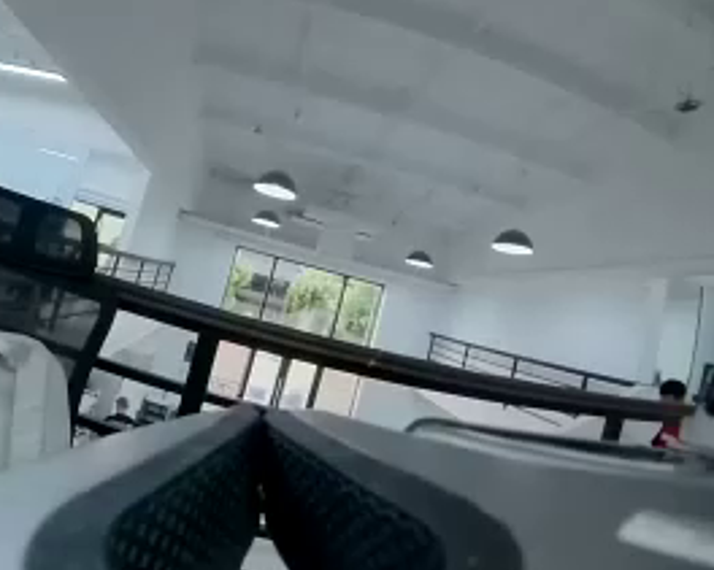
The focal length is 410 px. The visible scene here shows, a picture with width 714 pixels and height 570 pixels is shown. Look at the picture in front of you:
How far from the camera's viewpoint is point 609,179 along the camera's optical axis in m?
5.428

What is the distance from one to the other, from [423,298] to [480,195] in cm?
226.8

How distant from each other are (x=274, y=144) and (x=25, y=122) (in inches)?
143.23

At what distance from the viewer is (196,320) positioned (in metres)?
0.989

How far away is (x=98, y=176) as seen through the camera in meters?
4.517

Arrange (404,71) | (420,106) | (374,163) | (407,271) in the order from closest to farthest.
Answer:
(404,71), (420,106), (374,163), (407,271)

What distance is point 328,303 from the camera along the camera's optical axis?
700.1 cm

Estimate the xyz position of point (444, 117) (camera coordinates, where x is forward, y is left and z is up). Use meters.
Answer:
(4.784, -1.130, 1.984)

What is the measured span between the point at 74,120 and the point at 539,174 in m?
6.444

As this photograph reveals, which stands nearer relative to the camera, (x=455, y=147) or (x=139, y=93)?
(x=139, y=93)

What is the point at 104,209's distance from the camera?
14.961ft

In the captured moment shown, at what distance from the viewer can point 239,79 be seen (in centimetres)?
439.0

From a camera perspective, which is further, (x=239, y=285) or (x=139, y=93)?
(x=239, y=285)

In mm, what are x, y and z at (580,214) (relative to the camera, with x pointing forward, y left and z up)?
(6270, -3508, 980)

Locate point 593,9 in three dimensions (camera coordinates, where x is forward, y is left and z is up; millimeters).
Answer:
(2747, -2022, 2055)

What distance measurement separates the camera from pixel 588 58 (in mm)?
3347

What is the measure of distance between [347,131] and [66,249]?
4935mm

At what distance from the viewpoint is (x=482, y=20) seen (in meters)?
3.161

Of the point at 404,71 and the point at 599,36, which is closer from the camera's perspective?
the point at 599,36

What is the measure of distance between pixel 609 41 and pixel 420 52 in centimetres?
174.5

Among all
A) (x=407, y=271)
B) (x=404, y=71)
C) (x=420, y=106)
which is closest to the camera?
(x=404, y=71)

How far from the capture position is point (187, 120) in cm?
486.6

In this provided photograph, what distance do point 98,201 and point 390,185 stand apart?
4482mm
